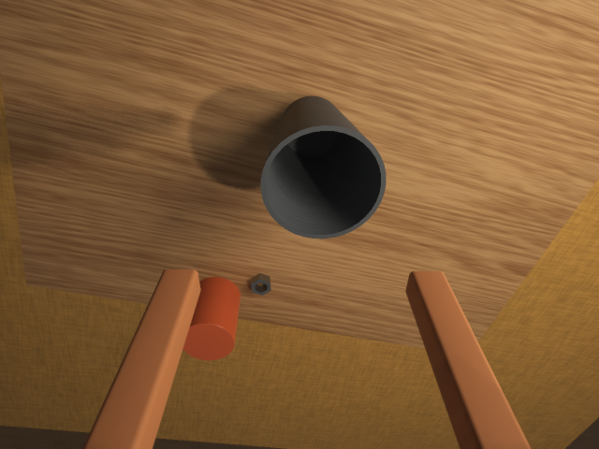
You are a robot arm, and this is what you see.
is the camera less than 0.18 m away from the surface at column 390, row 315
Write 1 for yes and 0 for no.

0

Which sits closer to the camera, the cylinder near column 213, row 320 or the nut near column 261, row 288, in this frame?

I'd say the cylinder.

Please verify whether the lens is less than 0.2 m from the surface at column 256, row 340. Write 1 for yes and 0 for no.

0

